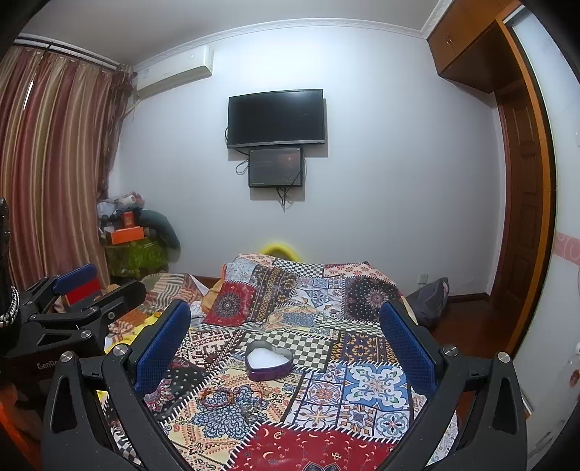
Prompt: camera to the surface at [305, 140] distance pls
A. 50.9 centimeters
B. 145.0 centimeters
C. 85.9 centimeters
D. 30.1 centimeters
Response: B.

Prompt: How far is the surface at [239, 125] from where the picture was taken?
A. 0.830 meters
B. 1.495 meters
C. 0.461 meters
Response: B.

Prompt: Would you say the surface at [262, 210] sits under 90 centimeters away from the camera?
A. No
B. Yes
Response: A.

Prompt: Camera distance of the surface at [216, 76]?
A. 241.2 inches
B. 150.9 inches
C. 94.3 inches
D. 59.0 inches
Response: D.

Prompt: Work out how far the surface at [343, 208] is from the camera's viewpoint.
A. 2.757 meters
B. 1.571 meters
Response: B.

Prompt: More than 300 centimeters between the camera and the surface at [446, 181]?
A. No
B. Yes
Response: A.

